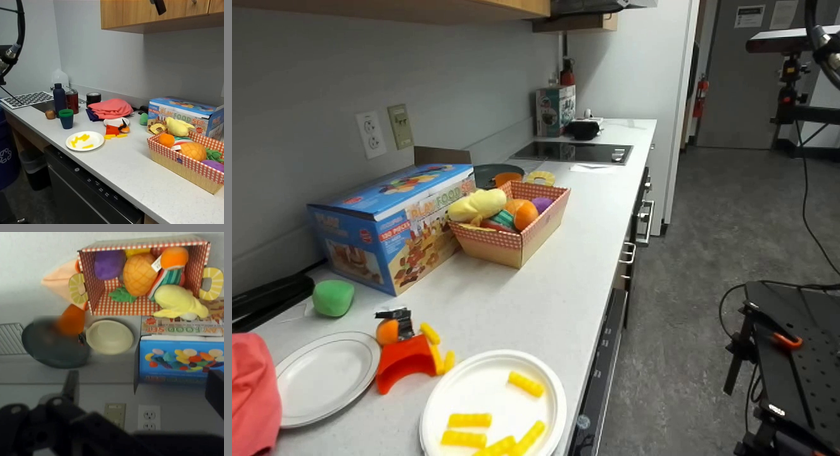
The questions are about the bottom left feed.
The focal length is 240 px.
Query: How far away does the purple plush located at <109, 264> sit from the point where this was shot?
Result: About 22.0 inches from the camera.
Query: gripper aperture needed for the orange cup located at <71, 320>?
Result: The orange cup located at <71, 320>: about 3.1 inches.
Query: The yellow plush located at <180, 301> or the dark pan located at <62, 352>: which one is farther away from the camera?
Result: Farther: the dark pan
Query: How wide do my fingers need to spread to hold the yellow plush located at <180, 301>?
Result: Maybe 2.6 inches.
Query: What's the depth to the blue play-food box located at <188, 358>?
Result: About 23.6 inches.
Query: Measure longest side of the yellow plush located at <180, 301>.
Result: Approximately 4.1 inches.
